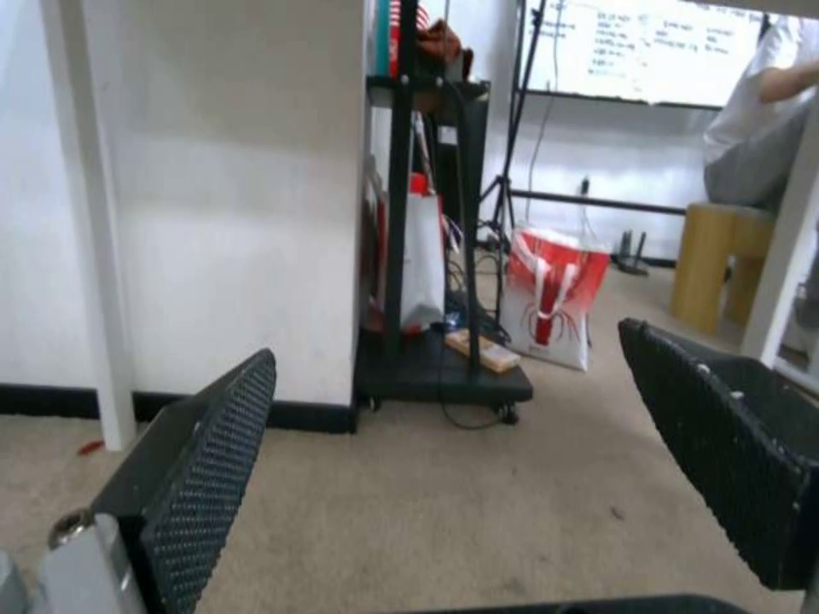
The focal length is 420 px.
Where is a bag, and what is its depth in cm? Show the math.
Pixel: (555, 274)
Opposite edges: (504, 288), (591, 305)
Size in the image = sqrt((591 - 504)**2 + (305 - 288)**2) = 89 px
Physical size ~ 26.3 cm
Distance = focal length * physical size / size in the image = 420 * 26.3 / 89 = 124.1 cm
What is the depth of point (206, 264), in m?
0.794
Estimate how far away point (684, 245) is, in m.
1.926
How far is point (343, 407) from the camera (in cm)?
87.8
